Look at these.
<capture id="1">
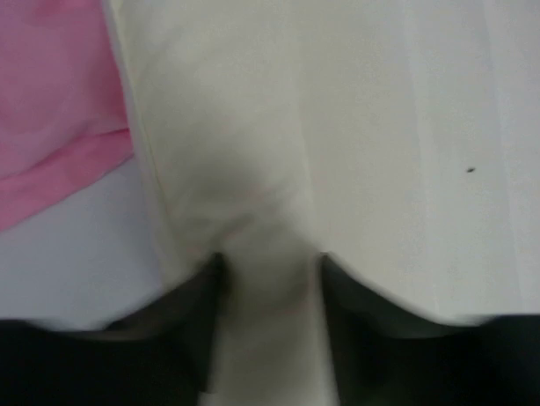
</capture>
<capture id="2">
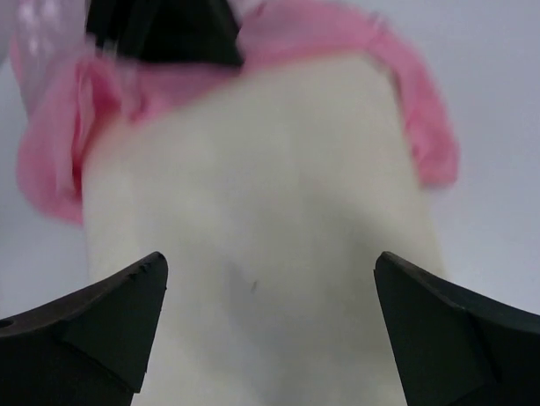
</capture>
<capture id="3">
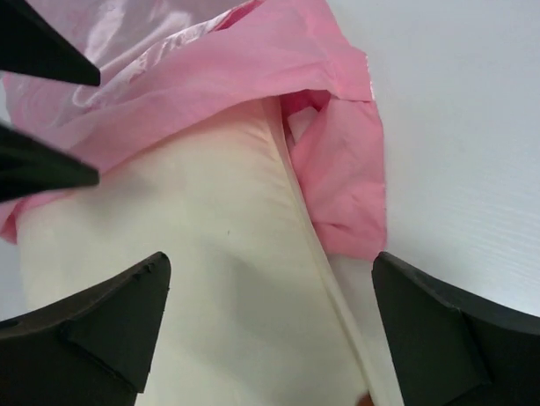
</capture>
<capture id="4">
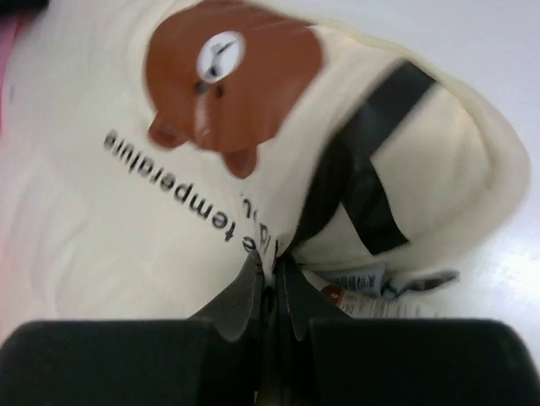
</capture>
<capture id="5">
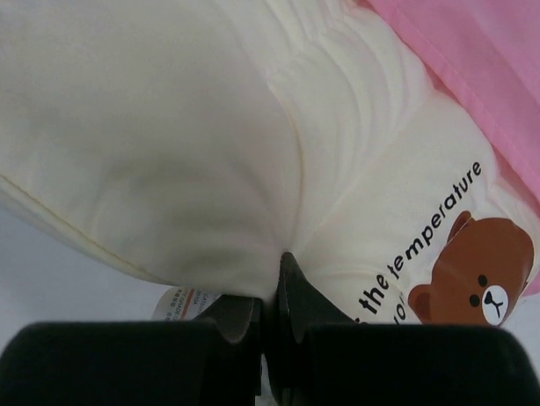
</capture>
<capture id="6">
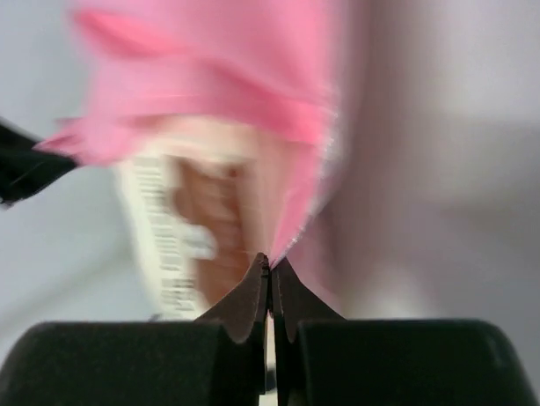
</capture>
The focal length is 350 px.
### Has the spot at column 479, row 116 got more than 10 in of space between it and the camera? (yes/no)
No

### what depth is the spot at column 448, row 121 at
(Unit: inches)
5.8 in

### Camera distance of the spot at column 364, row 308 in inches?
8.8 in

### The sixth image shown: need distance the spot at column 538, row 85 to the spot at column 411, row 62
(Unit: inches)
2.2 in

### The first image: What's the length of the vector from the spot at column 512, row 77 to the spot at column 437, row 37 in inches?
3.1 in

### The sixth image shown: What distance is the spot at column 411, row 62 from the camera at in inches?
6.2 in

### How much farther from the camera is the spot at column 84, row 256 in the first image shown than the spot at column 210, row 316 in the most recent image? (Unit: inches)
7.1 in

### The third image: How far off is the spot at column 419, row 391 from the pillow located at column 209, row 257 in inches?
6.3 in

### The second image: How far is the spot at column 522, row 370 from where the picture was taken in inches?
2.4 in

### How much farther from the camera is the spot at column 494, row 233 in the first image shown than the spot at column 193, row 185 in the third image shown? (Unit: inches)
1.5 in

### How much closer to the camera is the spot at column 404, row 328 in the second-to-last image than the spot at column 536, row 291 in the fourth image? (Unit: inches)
5.1 in

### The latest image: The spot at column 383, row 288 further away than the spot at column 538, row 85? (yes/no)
Yes

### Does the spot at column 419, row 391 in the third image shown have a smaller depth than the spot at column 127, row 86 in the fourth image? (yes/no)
Yes

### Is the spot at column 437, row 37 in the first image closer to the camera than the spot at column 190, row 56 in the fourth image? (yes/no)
No

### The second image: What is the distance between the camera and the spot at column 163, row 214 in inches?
10.2 in

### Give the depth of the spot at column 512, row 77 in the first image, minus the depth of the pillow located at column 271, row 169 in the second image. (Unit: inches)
1.7 in

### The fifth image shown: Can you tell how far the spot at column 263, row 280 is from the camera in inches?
4.2 in

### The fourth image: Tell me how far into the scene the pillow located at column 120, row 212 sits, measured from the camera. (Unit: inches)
10.3 in

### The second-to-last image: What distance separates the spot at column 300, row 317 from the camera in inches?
3.1 in

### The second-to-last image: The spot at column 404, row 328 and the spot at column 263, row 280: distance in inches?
3.0 in

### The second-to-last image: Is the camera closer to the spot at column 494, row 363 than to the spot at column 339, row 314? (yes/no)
Yes

